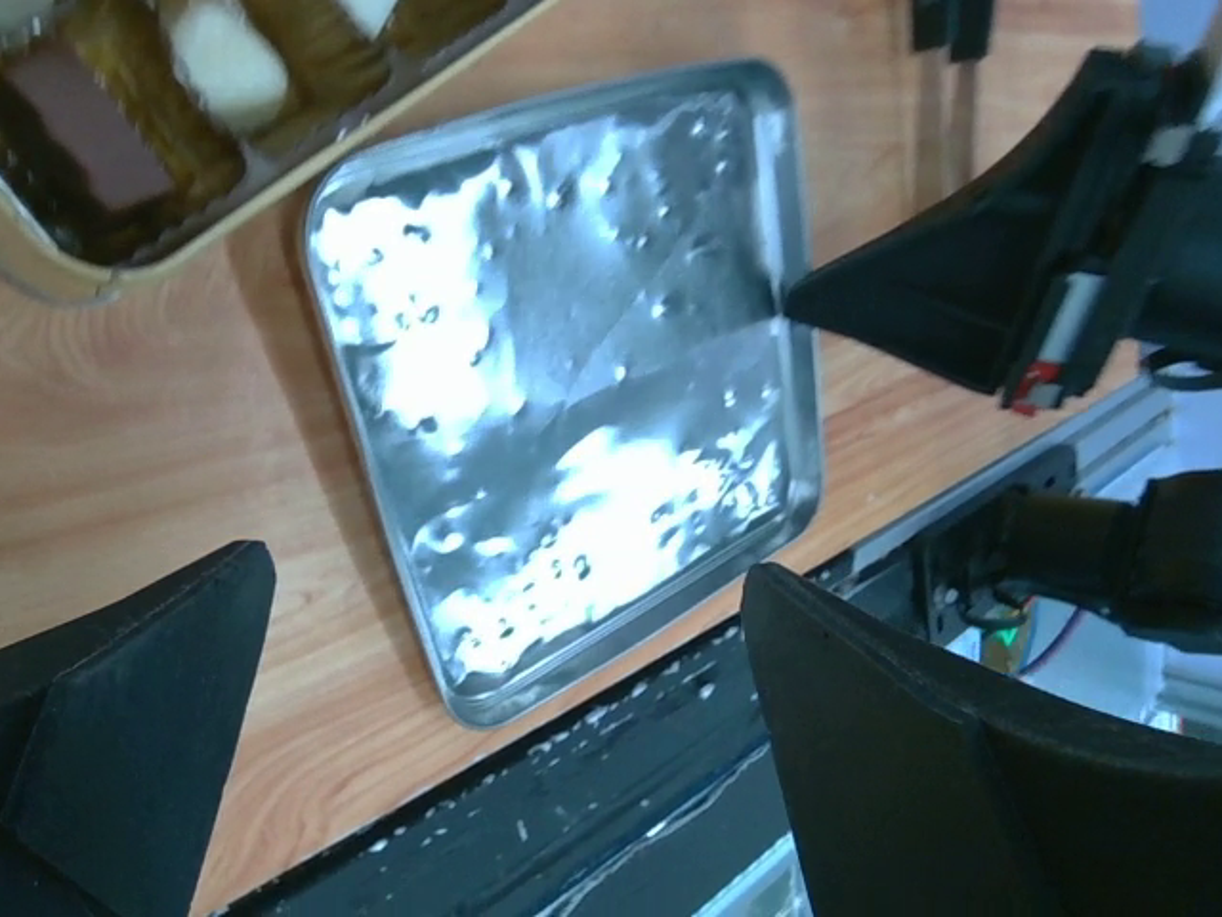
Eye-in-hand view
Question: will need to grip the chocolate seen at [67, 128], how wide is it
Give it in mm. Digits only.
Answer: 22

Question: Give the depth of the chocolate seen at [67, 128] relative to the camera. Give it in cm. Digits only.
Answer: 16.1

